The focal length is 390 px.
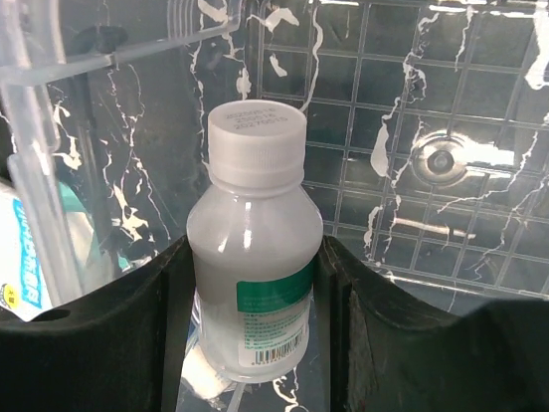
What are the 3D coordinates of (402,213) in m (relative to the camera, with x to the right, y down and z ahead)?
(0.065, 0.004, 0.200)

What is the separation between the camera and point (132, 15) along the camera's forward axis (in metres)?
0.19

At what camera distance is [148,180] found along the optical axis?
23.1 cm

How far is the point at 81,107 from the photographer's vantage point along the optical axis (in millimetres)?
219

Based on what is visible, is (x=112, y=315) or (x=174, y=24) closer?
(x=112, y=315)

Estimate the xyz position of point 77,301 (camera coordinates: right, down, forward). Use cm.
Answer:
(-4.2, 2.0, 8.4)

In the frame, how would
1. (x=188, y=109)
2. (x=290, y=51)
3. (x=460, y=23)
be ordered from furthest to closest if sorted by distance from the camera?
(x=188, y=109)
(x=290, y=51)
(x=460, y=23)

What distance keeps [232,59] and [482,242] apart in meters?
0.15

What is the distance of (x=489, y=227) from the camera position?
19.1 centimetres

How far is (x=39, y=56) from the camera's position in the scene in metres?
0.08

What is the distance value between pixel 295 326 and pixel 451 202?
0.10 meters

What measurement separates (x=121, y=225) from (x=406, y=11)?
0.665ft

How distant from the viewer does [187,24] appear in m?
0.18

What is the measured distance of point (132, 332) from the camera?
7.4 cm

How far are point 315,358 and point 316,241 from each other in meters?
0.16

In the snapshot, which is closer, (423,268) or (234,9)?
(234,9)

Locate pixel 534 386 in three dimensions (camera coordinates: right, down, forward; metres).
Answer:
(0.021, 0.014, 0.031)

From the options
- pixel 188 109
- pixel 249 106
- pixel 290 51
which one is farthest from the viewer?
pixel 188 109

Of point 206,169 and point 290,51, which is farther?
point 206,169

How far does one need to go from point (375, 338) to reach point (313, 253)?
0.07 metres

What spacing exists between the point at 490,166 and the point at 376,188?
0.173ft

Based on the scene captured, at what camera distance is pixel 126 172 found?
232 millimetres

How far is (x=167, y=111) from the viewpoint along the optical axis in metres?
0.21
